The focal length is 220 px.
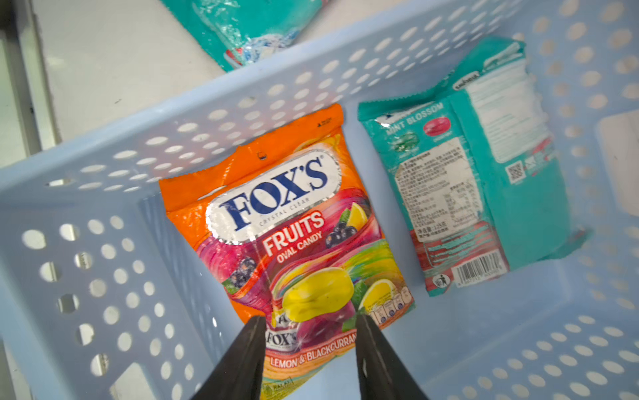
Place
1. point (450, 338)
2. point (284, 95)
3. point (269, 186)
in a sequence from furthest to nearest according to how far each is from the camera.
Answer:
point (450, 338)
point (269, 186)
point (284, 95)

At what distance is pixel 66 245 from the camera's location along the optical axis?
108 mm

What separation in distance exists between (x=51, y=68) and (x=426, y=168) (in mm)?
268

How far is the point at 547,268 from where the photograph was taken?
0.204 metres

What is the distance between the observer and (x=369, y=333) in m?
0.082

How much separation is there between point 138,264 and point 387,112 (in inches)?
7.66

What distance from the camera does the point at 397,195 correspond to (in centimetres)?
17.2

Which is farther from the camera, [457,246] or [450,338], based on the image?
[450,338]

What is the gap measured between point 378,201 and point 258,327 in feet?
0.431

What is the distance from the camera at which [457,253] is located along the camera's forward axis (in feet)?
0.542

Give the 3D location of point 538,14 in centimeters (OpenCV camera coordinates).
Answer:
(15.7, -11.8, 15.3)

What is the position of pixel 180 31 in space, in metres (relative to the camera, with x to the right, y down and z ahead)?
(-0.094, -0.114, 0.162)

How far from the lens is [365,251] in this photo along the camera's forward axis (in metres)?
0.165

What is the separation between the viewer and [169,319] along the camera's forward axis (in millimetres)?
151

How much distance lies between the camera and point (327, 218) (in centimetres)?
15.9

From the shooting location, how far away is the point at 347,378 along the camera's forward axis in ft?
0.610

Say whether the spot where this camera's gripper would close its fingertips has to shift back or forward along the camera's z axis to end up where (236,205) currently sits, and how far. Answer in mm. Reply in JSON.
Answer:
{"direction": "forward", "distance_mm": 52}

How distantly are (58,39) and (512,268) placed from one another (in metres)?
0.356

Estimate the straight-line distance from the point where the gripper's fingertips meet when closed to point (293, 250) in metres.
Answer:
0.064

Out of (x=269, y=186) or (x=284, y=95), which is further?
(x=269, y=186)

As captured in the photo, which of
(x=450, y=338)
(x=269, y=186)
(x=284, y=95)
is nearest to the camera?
(x=284, y=95)

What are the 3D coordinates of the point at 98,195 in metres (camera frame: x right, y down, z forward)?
(-0.118, -0.002, 0.125)

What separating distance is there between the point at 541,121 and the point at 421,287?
14.6 centimetres

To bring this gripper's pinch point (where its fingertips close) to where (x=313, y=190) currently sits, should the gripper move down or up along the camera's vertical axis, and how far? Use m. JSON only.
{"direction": "up", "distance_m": 0.057}

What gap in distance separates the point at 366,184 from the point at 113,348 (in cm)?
17.8

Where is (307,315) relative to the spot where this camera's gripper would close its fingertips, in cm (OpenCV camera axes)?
(-0.2, 2.5, 6.3)
